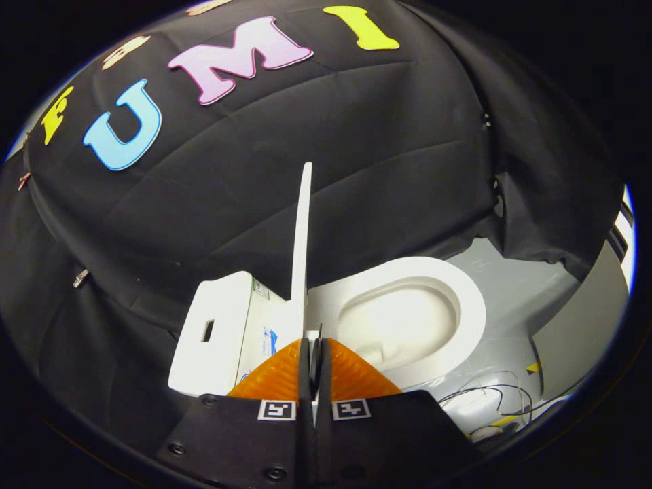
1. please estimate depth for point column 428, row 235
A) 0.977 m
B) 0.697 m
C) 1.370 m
A)
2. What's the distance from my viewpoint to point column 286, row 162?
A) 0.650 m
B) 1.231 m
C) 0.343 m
A)
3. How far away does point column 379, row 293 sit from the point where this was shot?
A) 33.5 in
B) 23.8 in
B)
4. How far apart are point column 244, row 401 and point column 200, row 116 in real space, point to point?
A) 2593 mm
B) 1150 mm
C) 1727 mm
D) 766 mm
D)
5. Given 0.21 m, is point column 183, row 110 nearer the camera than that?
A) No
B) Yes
A)
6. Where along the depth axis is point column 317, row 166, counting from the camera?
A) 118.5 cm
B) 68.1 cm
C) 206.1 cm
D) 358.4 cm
B)
